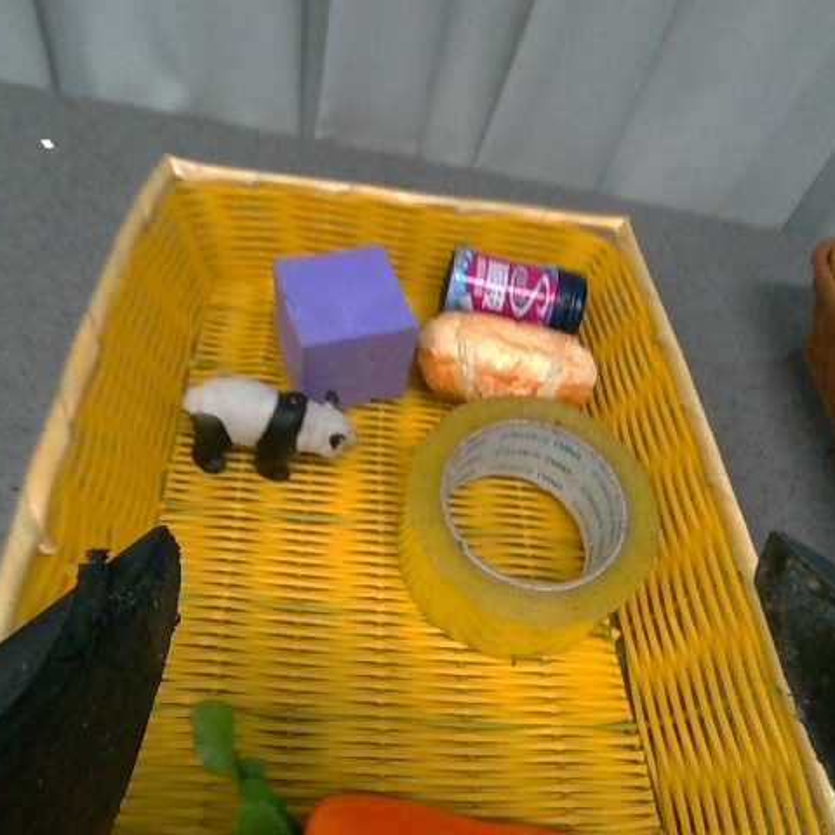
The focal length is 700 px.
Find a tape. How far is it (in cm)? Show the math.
Pixel: (543, 442)
Endpoints: (514, 655), (547, 400)
Size in pixels = sqrt((547 - 514)**2 + (655 - 400)**2) = 257 px
True size ~ 11.7 cm
Distance = focal length * true size / size in pixels = 700 * 11.7 / 257 = 31.9 cm
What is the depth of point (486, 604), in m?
0.271
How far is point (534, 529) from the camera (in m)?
0.353
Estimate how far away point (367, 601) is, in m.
0.318
